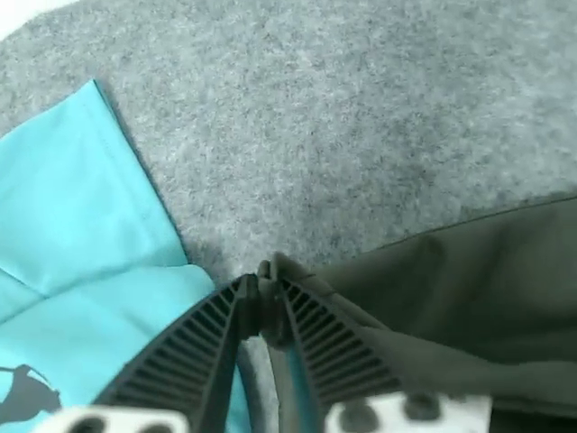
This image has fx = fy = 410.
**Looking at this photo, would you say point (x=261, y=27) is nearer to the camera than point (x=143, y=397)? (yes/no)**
no

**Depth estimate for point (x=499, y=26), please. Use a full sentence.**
The depth of point (x=499, y=26) is 6.1 inches.

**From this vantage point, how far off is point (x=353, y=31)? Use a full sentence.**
The distance between the lens and point (x=353, y=31) is 6.6 inches.

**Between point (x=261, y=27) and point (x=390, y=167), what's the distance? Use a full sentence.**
The direct distance between point (x=261, y=27) and point (x=390, y=167) works out to 3.2 inches.

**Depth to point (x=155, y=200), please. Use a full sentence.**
The range from the camera to point (x=155, y=200) is 7.0 inches.

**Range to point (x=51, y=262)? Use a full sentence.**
Point (x=51, y=262) appears at a camera distance of 7.2 inches.

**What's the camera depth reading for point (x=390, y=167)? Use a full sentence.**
The camera sees point (x=390, y=167) at a depth of 6.4 inches.

